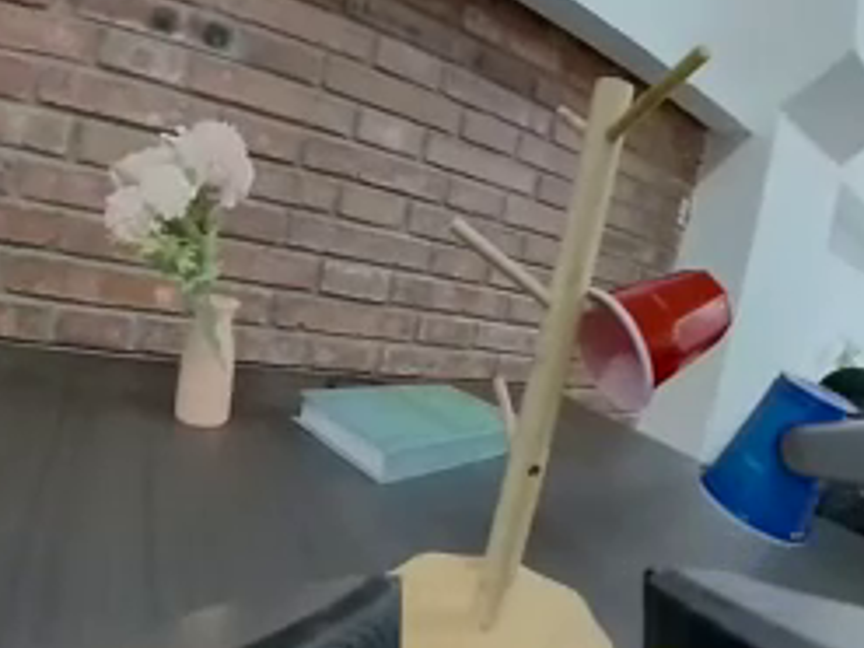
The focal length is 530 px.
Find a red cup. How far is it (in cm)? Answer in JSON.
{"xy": [645, 331], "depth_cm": 26.7}
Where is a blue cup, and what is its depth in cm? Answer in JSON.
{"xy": [746, 474], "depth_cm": 25.6}
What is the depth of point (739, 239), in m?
1.146
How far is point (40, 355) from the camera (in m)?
0.522
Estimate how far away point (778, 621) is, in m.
0.067
